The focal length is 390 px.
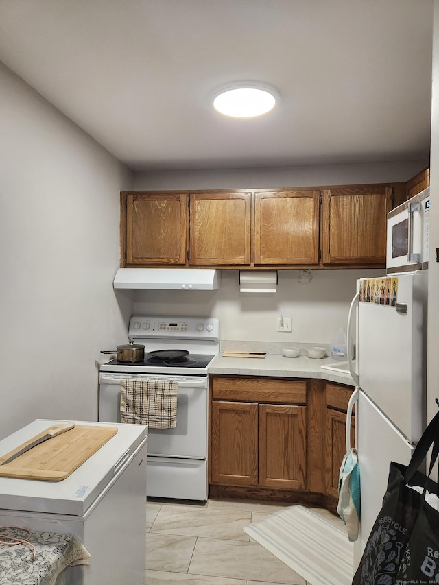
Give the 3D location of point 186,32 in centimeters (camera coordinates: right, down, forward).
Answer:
(-13, -101, 153)

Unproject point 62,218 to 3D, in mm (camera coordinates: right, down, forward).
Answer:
(-909, -428, 2264)

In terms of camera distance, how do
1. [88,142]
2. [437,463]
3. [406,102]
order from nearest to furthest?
[437,463] → [406,102] → [88,142]

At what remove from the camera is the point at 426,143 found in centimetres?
269

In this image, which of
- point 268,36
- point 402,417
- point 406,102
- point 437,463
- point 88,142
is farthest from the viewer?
point 88,142

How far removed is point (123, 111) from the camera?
2232 mm

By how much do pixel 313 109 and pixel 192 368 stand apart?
181 centimetres

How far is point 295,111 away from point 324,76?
0.38 meters

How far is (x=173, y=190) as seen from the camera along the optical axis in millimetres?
3098

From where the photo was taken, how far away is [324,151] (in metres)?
2.88

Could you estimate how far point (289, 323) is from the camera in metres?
3.34

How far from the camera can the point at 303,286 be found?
131 inches

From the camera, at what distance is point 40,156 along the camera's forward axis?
80.6 inches

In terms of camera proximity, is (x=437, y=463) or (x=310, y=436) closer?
(x=437, y=463)

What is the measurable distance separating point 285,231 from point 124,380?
161 cm

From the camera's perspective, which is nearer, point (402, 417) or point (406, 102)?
point (402, 417)

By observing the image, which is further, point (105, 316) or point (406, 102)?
point (105, 316)

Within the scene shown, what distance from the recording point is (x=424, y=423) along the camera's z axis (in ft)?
3.77

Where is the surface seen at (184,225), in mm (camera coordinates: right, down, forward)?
(-274, -532, 3100)

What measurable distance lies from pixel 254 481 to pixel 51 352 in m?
1.67

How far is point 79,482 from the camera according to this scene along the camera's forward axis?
1.35m

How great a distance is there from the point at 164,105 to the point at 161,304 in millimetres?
1771

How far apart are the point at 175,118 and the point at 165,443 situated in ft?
7.04
